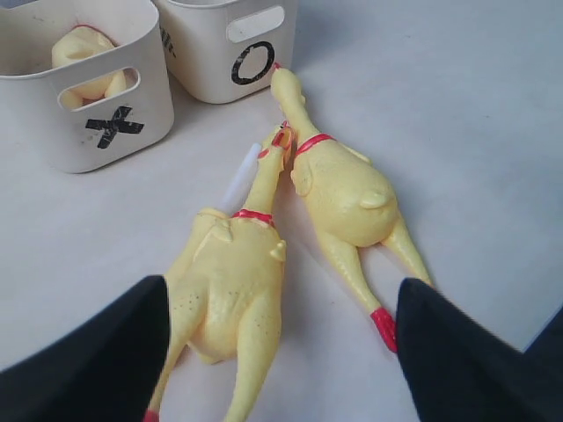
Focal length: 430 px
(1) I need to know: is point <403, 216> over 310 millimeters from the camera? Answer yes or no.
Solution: yes
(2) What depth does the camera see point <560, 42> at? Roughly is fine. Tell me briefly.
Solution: In this image, the depth of point <560, 42> is roughly 679 millimeters.
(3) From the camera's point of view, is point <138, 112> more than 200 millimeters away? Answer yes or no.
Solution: yes
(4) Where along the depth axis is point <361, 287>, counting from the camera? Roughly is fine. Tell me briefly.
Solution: The estimated depth of point <361, 287> from the camera is 398 millimeters.
